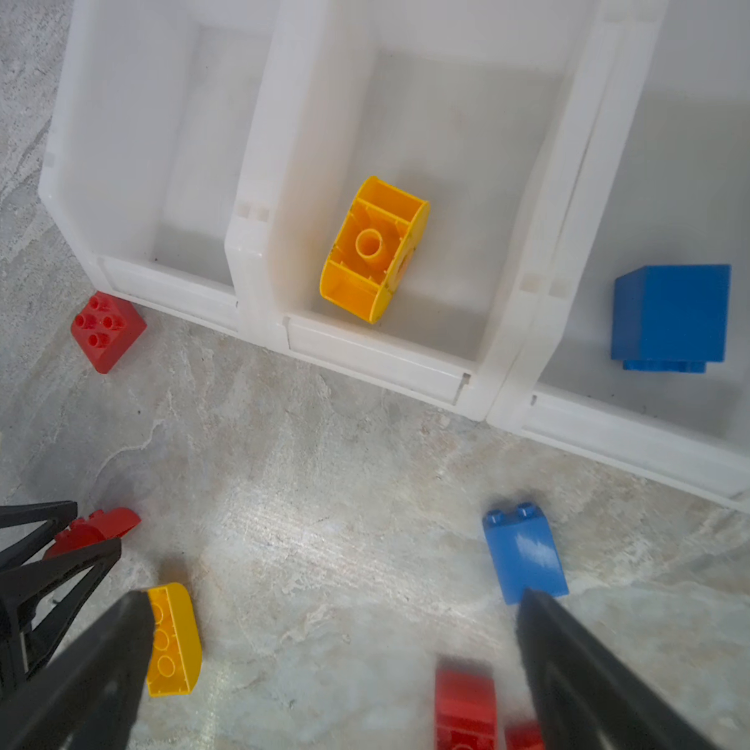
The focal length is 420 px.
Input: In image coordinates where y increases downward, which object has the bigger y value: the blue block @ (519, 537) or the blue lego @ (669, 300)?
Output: the blue block
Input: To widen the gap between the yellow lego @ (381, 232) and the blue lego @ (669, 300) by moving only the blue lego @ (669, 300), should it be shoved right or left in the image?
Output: right
